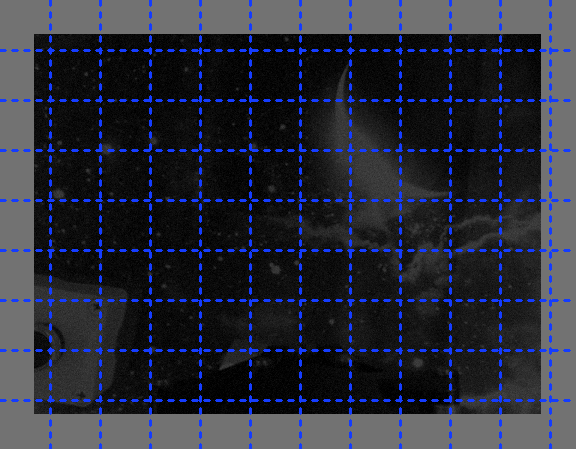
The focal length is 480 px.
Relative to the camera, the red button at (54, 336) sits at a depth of 313 millimeters.
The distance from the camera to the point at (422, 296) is 405 millimeters.
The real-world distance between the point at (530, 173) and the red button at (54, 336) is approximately 386 millimeters.
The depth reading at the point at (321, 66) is 406 millimeters.
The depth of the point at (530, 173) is 406 millimeters.
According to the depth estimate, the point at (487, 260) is 405 millimeters from the camera.
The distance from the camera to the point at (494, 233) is 406 millimeters.
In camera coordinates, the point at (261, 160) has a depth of 405 millimeters.
